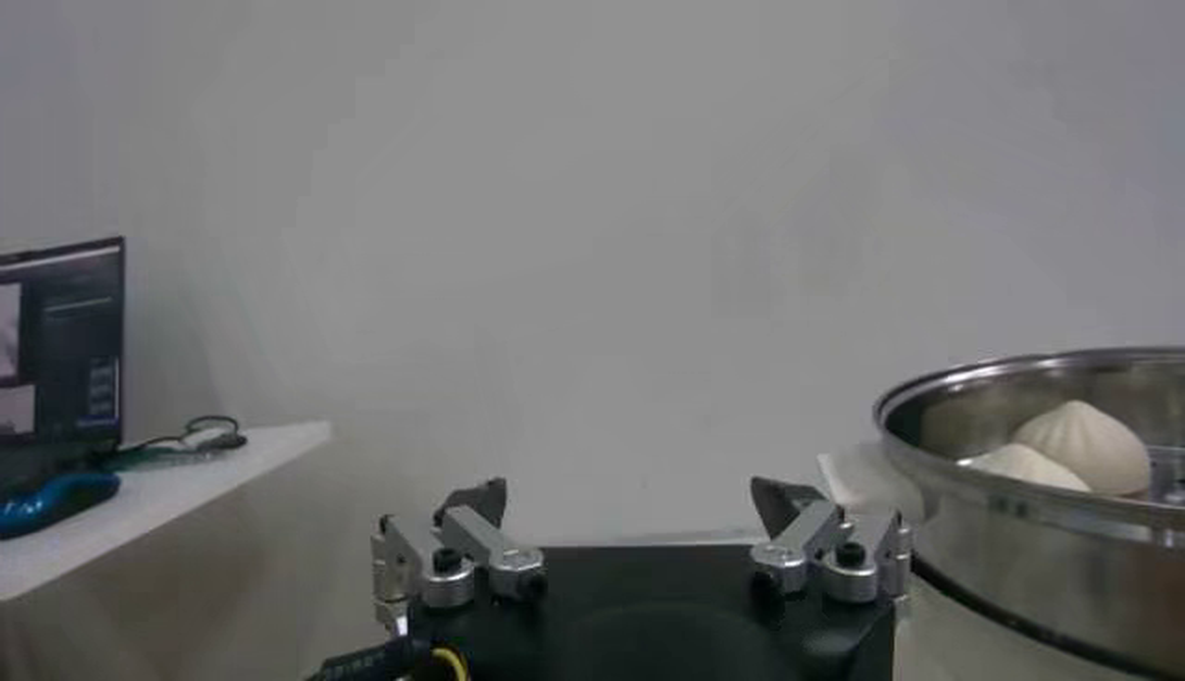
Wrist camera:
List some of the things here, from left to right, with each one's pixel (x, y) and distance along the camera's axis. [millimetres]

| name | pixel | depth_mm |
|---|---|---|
| blue computer mouse | [62, 496] | 452 |
| black laptop | [62, 309] | 727 |
| white steamed bun | [1019, 461] | 346 |
| white steamed bun | [1091, 443] | 383 |
| metal steamer pot | [1102, 580] | 240 |

